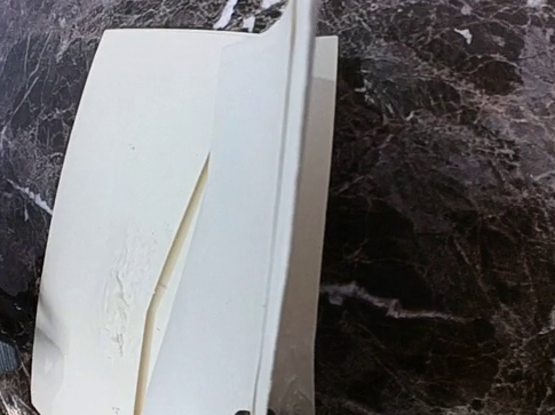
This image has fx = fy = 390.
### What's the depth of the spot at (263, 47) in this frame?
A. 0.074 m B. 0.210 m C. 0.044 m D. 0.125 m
D. 0.125 m

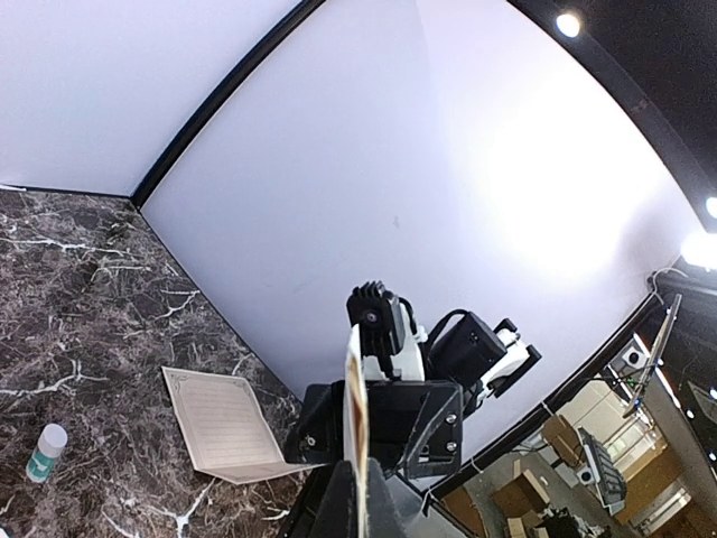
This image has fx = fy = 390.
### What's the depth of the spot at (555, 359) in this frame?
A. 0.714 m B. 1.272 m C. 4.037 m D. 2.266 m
A. 0.714 m

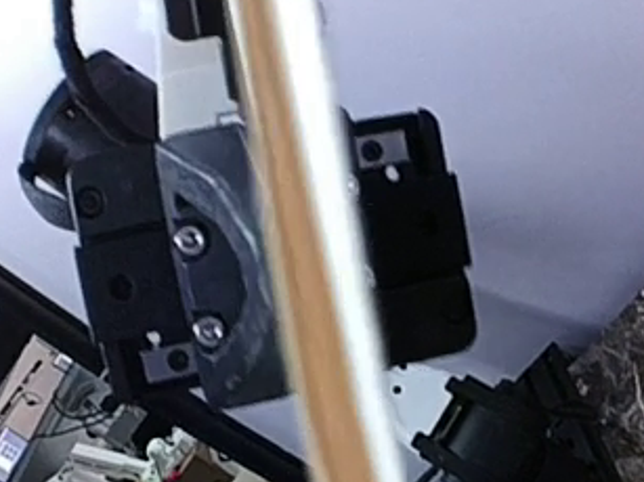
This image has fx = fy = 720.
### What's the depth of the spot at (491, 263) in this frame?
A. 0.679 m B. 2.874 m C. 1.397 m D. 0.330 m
A. 0.679 m

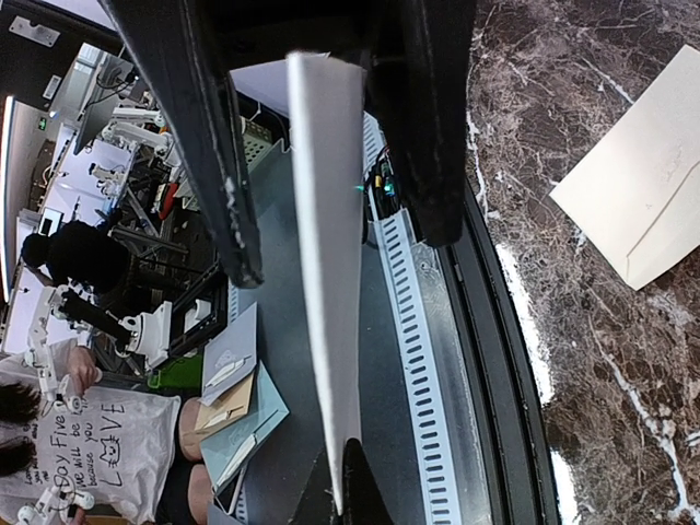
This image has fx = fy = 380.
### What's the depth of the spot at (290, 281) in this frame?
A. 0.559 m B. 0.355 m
A. 0.559 m

